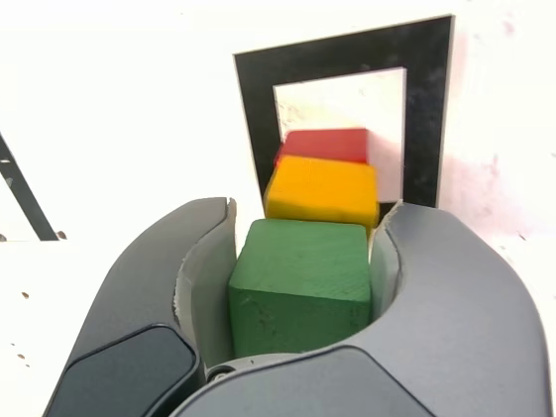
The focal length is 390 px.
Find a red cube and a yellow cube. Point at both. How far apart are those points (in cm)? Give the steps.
Red cube: pixel (323, 144), depth ≈ 18.3 cm
Yellow cube: pixel (323, 191), depth ≈ 14.0 cm
Difference across the image ≈ 2.9 cm
Depth difference = 18.3 - 14.0 = 4.3 cm
Distance = sqrt(difference across the image^2 + depth difference^2) = sqrt(2.9^2 + 4.3^2) = 5.2 cm
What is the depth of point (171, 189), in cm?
24.8
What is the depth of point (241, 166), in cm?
22.6
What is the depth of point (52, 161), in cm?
26.1
